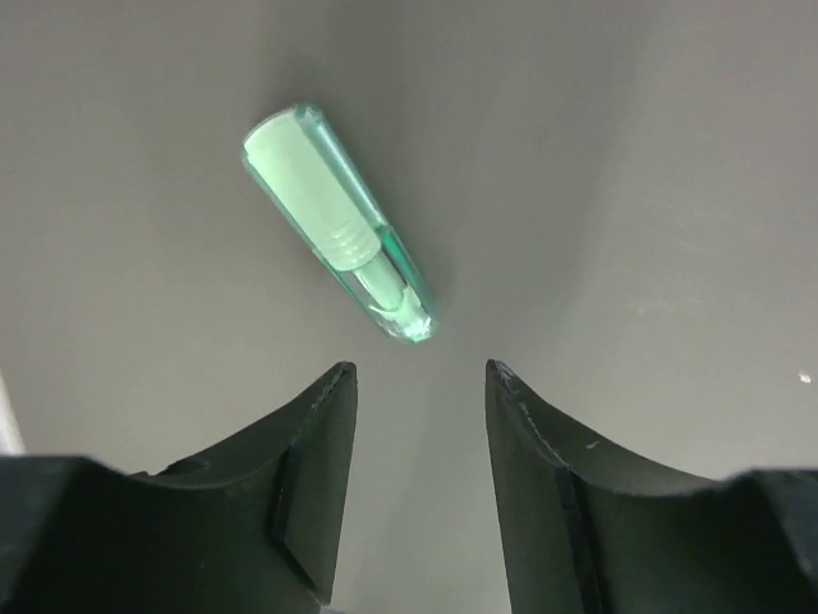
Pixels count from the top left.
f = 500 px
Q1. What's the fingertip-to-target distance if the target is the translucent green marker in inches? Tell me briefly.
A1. Approximately 2.0 inches.

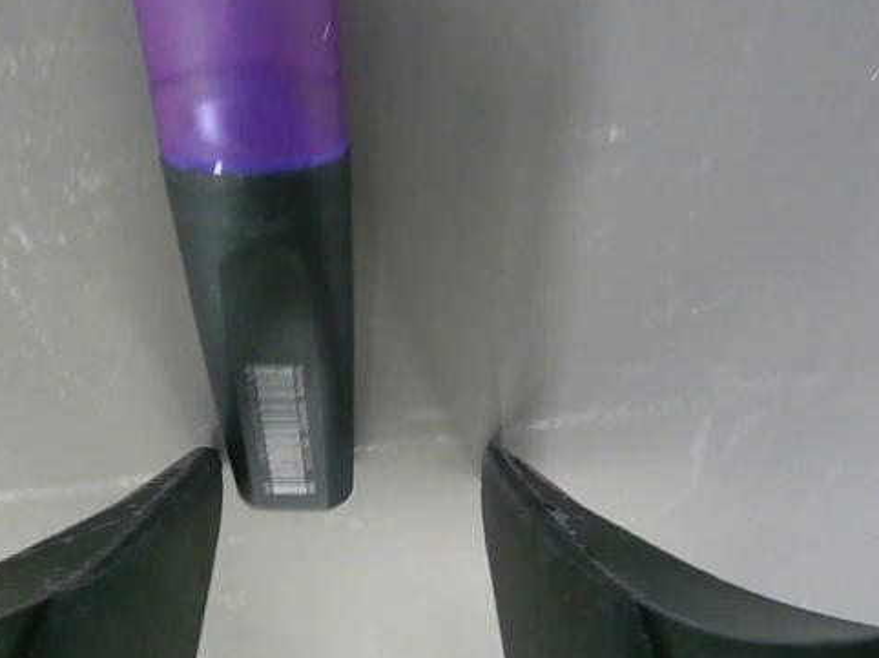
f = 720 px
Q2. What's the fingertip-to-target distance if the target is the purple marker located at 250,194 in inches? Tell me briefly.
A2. Approximately 2.6 inches.

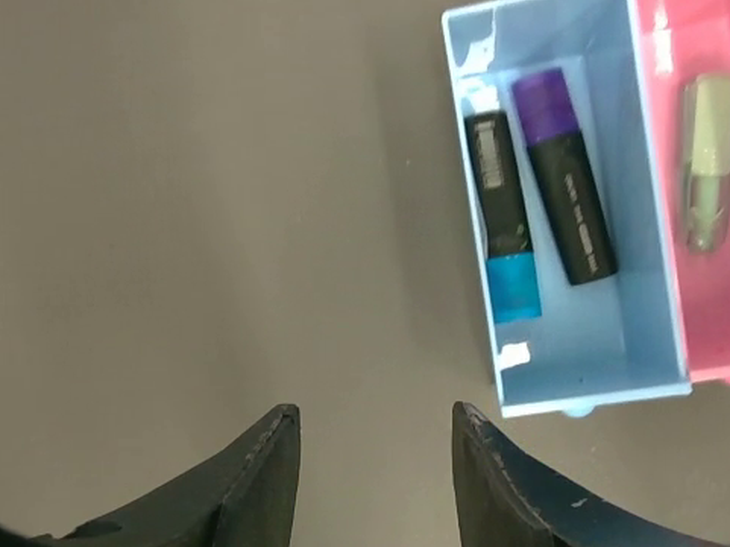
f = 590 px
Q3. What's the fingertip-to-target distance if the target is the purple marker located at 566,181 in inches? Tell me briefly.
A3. Approximately 7.6 inches.

